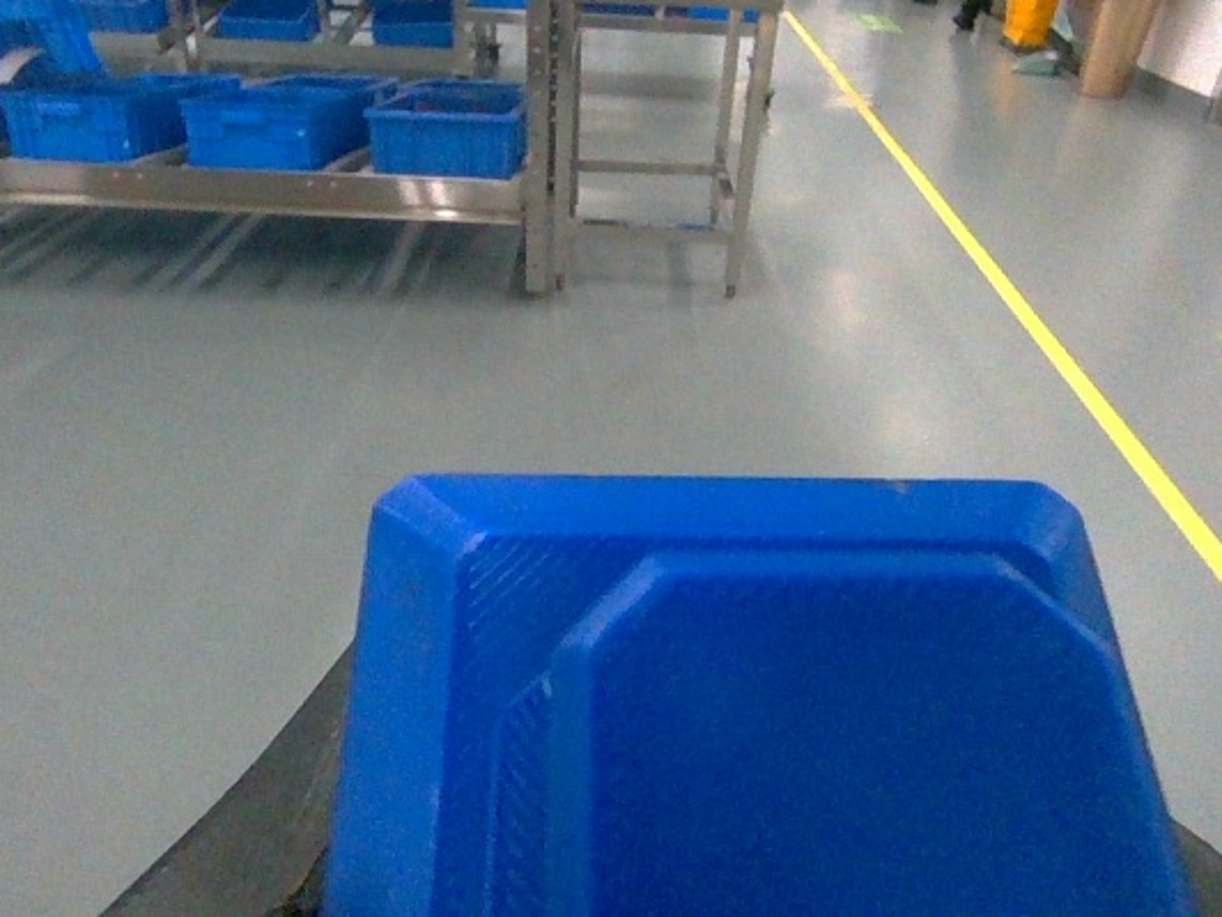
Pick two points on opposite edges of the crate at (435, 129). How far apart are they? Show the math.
Actual size ≈ 36.1 cm
Edge pixels: (370, 129), (524, 129)
Apparent size = 524 − 370 = 154 px
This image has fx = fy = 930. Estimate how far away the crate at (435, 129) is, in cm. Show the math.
Depth = focal length × actual size / apparent size = 930 × 36.1 / 154 = 218.0 cm
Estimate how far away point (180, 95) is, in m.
2.47
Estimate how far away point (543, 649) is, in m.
0.07
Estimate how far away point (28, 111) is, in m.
2.25
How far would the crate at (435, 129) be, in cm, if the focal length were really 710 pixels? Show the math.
Depth = focal length × actual size / apparent size = 710 × 36.1 / 154 = 166.4 cm
